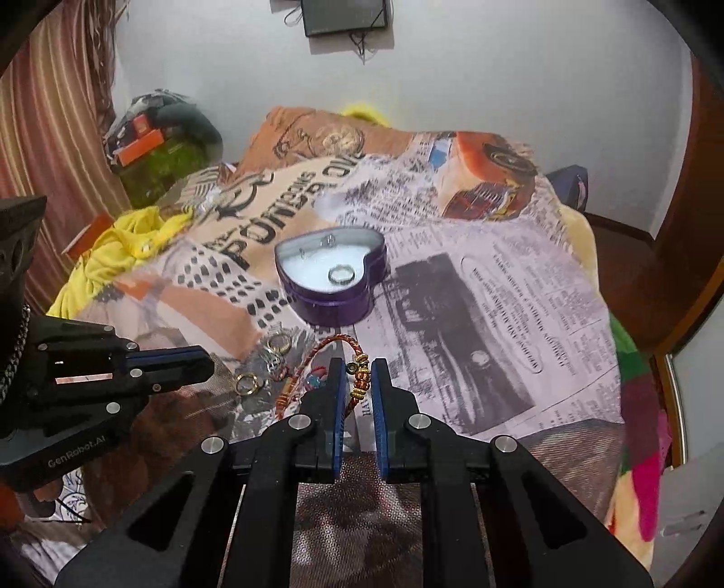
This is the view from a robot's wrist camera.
The depth of the point at (330, 533) is 4.1 inches.
The range offset of the point at (350, 73) beyond the point at (513, 505) is 39.6 inches.
The camera's distance to the point at (474, 107) comes out to 40.8 inches.
When the point at (527, 132) and the point at (119, 239) are compared by distance to the camera, the closer is the point at (119, 239).
The point at (135, 199) lies at roughly 51.3 inches from the camera.
